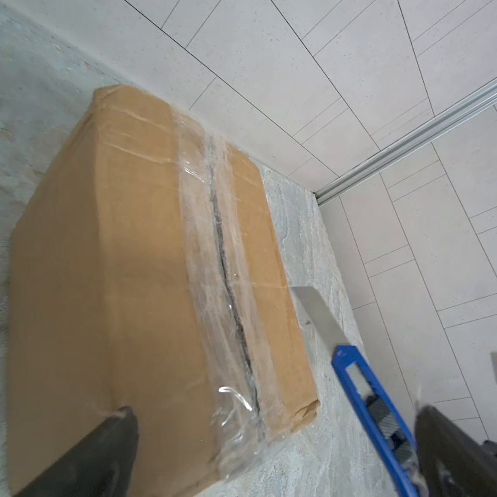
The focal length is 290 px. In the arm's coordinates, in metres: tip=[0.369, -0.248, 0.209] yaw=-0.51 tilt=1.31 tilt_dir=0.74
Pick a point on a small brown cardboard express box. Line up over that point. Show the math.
Small brown cardboard express box: at (113, 344)
Where the gripper would land: (193, 441)
Gap right in the image ≈ -0.039 m
Gap up in the image ≈ 0.026 m
Image right, in the arm's axes = (cos(yaw), sin(yaw)) = (cos(-0.51), sin(-0.51)) = (0.873, -0.488)
Image up, in the arm's axes = (-sin(yaw), cos(yaw)) = (0.488, 0.873)
Move = gap right × image right + gap up × image up = -0.039 × (0.873, -0.488) + 0.026 × (0.488, 0.873) = (-0.021, 0.042) m
New position = tip + move = (0.369, -0.248) + (-0.021, 0.042) = (0.348, -0.206) m
Distance to move = √((-0.021)² + 0.042²) = 0.047 m
Lined up to begin with (within 0.02 m)? 0.047 ≥ 0.02, so no
